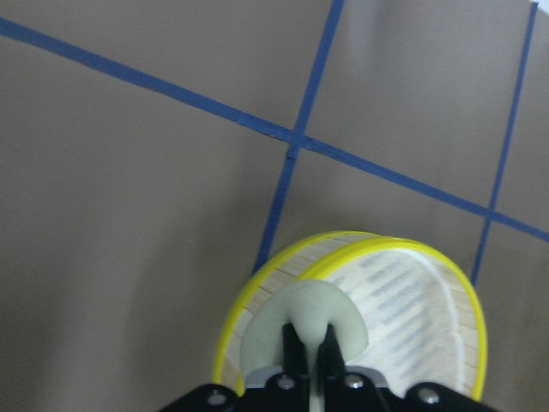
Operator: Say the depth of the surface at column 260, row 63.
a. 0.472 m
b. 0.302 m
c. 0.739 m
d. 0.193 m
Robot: b
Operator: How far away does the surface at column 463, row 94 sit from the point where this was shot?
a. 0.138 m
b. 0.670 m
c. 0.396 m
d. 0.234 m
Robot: c
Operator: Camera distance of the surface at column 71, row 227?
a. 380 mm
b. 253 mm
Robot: b
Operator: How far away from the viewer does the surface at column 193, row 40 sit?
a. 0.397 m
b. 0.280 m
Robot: b
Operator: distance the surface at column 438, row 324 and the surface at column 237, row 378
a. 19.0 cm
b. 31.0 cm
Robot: a
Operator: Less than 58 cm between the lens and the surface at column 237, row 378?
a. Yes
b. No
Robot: a
